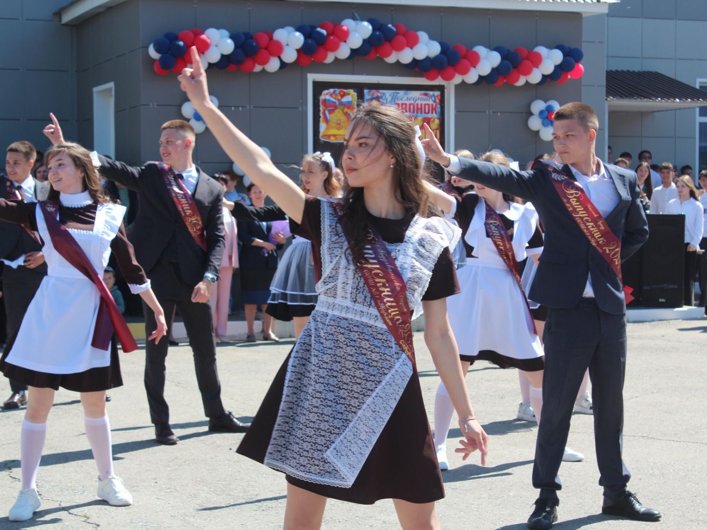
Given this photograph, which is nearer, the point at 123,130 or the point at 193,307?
the point at 193,307

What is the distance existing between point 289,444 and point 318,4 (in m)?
11.0

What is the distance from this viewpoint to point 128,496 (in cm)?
538

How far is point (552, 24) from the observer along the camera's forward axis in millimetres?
14859

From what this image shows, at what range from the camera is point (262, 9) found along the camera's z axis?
13350 millimetres

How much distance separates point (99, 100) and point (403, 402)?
12.1m

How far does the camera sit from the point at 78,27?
49.6ft

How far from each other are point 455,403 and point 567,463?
9.81 feet

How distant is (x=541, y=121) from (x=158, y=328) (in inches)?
393

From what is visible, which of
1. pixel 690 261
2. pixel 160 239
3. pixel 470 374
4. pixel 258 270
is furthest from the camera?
pixel 690 261

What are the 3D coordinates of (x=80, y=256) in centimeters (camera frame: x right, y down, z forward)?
(-146, -4, 531)

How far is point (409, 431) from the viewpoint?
136 inches

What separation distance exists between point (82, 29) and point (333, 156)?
4.40 m

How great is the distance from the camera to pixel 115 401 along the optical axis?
827 centimetres

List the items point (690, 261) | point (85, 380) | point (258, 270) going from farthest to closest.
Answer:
point (690, 261) → point (258, 270) → point (85, 380)

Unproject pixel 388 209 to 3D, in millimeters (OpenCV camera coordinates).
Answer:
(128, -203, 3609)

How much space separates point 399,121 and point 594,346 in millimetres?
2093

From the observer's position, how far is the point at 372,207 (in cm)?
360

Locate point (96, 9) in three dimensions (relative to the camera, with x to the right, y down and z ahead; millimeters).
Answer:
(-3605, -3580, 13933)

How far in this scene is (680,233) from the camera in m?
13.6

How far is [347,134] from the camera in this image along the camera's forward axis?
3.65 metres

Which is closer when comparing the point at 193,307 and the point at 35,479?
the point at 35,479

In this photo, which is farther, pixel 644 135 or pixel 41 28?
pixel 644 135
